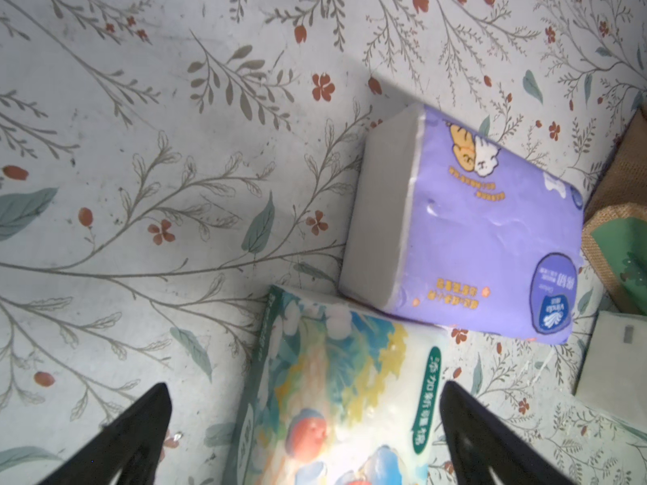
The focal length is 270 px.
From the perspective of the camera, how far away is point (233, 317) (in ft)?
0.494

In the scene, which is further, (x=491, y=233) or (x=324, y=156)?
(x=324, y=156)

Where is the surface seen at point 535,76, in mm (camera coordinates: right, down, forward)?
(187, -139, 256)

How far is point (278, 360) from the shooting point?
0.113m

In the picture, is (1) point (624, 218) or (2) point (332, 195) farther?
(1) point (624, 218)

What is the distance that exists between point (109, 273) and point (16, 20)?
0.366ft

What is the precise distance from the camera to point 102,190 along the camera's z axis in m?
0.124

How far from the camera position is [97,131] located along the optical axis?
0.403 ft

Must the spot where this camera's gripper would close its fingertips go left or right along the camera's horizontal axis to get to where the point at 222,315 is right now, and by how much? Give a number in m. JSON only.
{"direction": "left", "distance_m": 0.050}

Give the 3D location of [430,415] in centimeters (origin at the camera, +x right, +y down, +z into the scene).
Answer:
(5.1, 7.8, 13.5)

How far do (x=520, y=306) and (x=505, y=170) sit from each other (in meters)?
0.068

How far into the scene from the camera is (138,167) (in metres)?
0.130

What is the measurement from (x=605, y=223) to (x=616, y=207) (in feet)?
0.056

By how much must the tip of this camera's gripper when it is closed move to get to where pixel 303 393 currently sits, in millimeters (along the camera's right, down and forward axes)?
(-1, 5, 12)

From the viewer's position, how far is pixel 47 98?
4.52 inches

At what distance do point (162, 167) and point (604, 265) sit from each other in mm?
407

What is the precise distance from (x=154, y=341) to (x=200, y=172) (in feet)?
0.282

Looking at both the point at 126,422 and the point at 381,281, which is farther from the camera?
the point at 381,281

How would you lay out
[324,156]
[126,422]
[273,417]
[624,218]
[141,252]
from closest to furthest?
[126,422] < [273,417] < [141,252] < [324,156] < [624,218]

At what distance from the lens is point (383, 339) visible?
0.121 meters

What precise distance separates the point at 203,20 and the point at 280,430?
0.190 meters

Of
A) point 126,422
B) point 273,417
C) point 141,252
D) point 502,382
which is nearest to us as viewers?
point 126,422

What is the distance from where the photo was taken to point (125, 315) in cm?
12.9

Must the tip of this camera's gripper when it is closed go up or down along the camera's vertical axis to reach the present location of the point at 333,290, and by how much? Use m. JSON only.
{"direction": "up", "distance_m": 0.021}

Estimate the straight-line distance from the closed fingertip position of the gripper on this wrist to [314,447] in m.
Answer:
0.029

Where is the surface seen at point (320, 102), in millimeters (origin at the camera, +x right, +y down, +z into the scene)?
(-3, -82, 170)

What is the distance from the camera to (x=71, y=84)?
11.8cm
